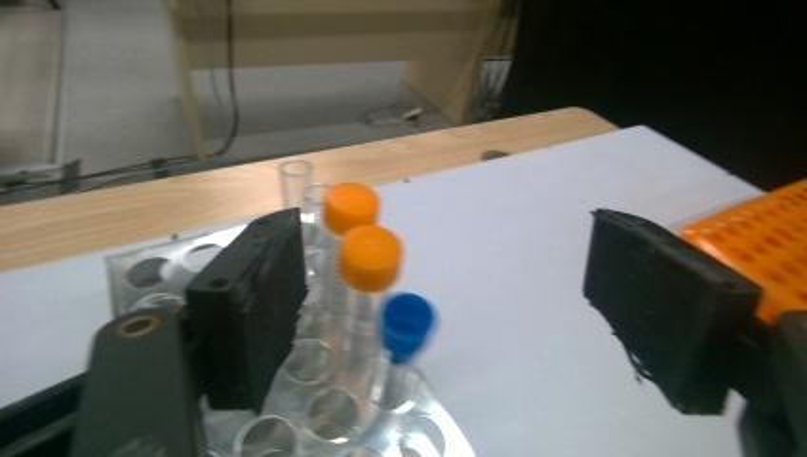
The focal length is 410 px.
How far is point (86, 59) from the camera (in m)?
2.03
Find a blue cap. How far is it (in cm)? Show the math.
Location: (408, 318)
Opposite edges: (383, 328), (431, 328)
Apparent size = 431 - 383 = 48 px
Real size ≈ 1.4 cm
Depth = focal length · real size / apparent size = 410 · 1.4 / 48 = 12.0 cm
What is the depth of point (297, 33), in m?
1.41
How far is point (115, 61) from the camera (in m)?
2.06
